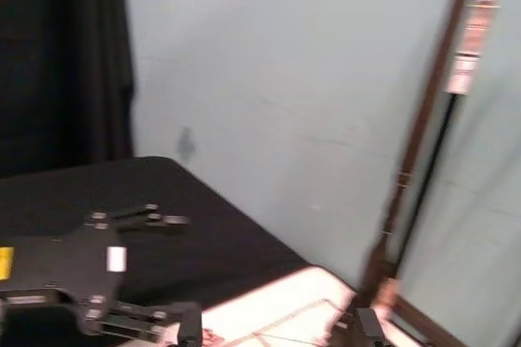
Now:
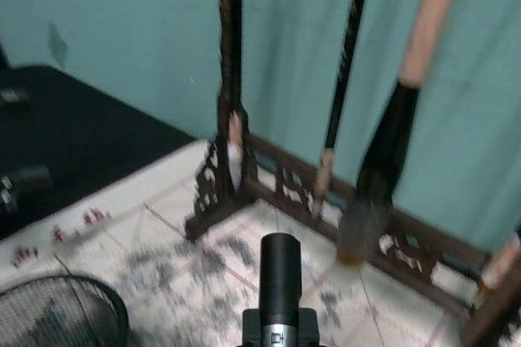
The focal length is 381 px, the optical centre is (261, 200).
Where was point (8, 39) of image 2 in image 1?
[142, 130]
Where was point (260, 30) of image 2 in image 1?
hidden
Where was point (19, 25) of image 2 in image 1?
[156, 122]
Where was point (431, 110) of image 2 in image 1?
out of view
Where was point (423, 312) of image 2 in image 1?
out of view
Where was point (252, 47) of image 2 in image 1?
hidden
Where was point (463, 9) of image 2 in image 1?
out of view
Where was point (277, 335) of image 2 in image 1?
out of view
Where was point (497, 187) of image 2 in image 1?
out of view
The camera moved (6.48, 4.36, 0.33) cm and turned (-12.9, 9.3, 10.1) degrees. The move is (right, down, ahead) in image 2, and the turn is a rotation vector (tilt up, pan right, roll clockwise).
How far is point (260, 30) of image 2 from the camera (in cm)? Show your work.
Same point in image 1: hidden, so can't triangulate
Estimated depth ≈ 38.3 cm
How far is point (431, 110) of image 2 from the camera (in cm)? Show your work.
Same point in image 1: out of view, so can't triangulate
Estimated depth ≈ 31.8 cm
